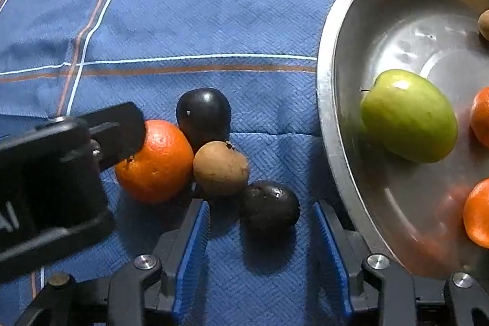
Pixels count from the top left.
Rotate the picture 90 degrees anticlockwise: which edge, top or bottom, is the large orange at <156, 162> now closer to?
Bottom

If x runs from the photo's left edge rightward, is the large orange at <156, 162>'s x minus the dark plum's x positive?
No

